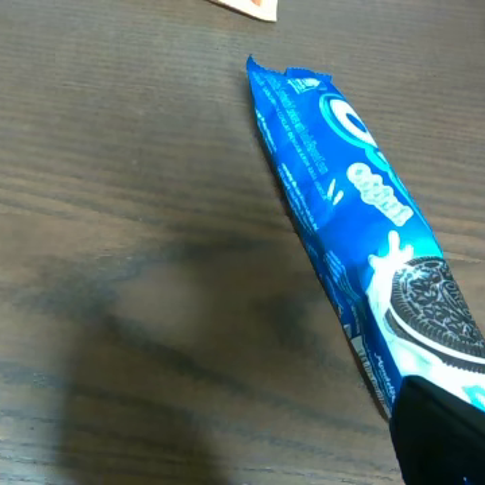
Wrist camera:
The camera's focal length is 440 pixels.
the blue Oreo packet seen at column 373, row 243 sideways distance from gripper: right: 2.9 in
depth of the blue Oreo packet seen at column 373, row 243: 6.7 in
